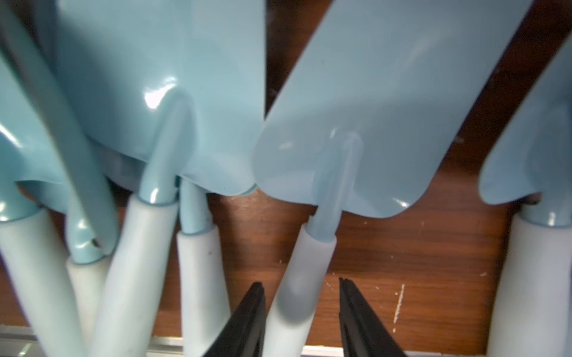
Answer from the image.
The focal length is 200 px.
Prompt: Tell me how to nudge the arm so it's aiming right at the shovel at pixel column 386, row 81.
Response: 0.030 m right and 0.085 m up

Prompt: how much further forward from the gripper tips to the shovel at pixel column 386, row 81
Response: approximately 0.017 m

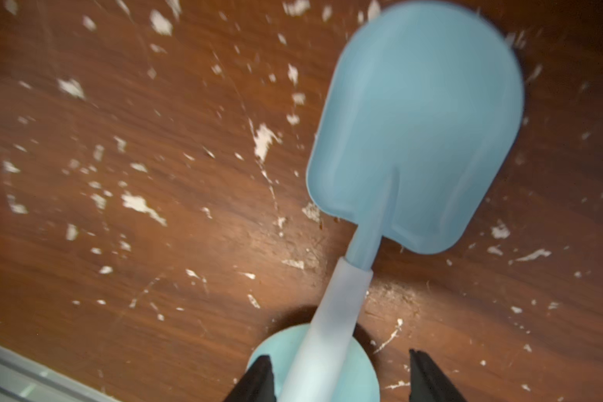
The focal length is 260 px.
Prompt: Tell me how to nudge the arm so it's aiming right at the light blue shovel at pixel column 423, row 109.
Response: 0.043 m right and 0.076 m up

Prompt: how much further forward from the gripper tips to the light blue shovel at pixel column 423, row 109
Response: approximately 0.077 m

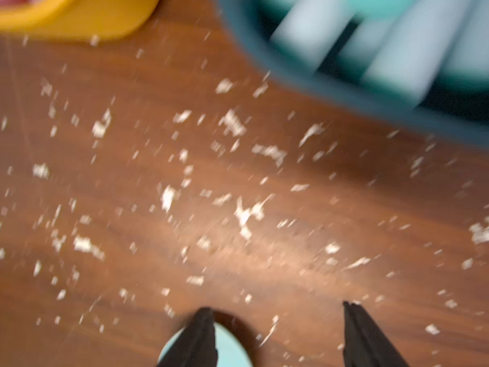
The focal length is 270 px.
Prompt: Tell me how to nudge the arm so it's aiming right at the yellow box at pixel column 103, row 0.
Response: 0.092 m left and 0.098 m up

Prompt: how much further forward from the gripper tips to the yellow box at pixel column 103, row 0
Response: approximately 0.107 m

